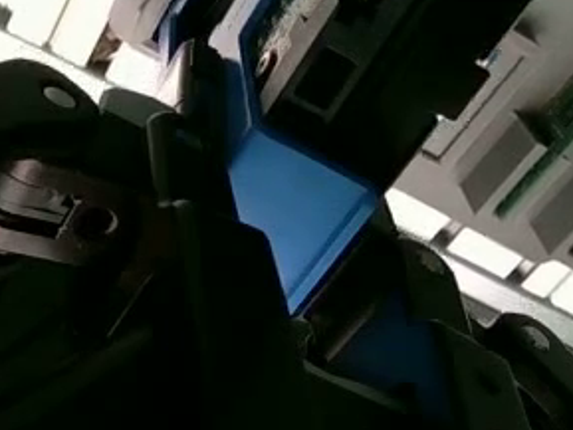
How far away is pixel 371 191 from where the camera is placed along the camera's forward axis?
4.84 inches

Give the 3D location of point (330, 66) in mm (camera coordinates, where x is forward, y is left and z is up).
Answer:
(118, -6, 22)

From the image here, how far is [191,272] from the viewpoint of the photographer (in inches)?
3.40

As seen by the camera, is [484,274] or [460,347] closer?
[460,347]

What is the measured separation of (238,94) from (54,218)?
0.139 ft

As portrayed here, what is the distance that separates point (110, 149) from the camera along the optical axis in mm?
112

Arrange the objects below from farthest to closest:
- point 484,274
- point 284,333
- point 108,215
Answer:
point 484,274 → point 108,215 → point 284,333

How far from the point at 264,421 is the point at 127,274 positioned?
3.7 centimetres

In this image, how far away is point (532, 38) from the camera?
0.283 m

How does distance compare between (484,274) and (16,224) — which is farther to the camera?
(484,274)

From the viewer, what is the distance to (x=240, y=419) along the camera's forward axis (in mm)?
71

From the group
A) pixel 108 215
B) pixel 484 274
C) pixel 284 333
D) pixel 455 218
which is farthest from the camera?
pixel 484 274

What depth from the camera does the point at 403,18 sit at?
0.374 ft

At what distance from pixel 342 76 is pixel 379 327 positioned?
0.125 ft

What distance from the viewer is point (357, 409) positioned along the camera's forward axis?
91 mm

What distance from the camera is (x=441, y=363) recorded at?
100 millimetres

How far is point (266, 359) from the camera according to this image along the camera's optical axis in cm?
8.1

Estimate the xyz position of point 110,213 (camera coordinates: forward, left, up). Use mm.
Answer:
(108, 25, 0)

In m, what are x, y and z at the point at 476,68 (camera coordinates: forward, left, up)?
(0.118, -0.028, 0.022)

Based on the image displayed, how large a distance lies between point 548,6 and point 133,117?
0.201m

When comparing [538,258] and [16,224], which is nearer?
[16,224]

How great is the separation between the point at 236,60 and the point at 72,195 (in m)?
0.051
